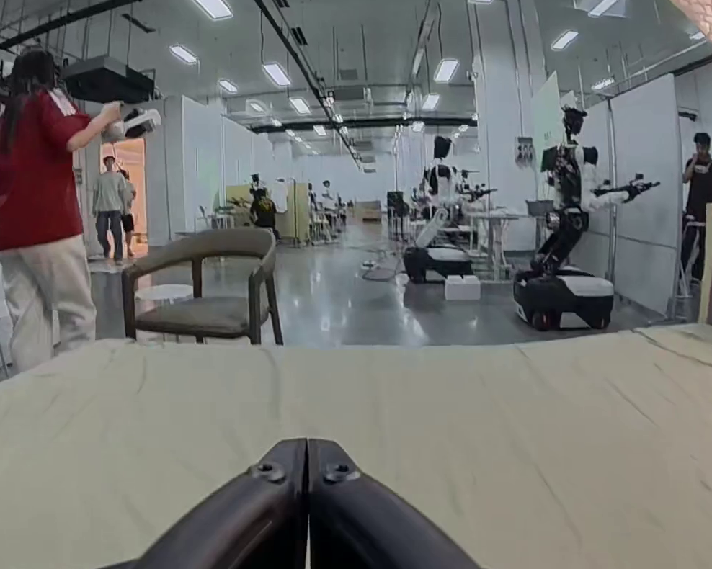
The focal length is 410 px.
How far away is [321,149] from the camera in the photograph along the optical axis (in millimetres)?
7631

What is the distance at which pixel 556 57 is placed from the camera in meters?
6.898

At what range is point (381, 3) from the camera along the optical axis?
6.294 m

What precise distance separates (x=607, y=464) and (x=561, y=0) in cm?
790.7

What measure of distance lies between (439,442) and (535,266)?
2.424 metres

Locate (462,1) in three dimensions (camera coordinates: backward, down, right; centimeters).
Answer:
(-570.1, -473.2, 193.3)

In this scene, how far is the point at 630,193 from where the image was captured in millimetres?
2313

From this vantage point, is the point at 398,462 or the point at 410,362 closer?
the point at 398,462

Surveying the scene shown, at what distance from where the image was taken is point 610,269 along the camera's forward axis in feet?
10.755

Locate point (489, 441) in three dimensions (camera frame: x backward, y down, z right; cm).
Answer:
(-61.2, 25.3, 21.9)

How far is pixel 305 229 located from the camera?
24.363 ft

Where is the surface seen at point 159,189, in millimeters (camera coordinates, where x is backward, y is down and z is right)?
(-6532, -1688, -3457)

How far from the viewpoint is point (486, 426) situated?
65.7cm

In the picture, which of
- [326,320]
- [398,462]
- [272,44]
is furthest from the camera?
[272,44]

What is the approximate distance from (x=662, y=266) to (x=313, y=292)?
3.195 m

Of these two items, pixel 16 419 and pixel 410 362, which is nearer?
pixel 16 419

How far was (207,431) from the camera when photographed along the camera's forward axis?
24.98 inches

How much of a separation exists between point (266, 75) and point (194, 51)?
153.8 centimetres

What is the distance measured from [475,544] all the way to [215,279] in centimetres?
482.9

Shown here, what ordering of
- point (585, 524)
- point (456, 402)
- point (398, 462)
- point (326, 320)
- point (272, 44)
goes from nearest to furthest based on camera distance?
point (585, 524)
point (398, 462)
point (456, 402)
point (326, 320)
point (272, 44)

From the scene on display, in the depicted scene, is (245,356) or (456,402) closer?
(456,402)

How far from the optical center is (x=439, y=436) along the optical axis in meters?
0.634

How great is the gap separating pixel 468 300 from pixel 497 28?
15.144ft
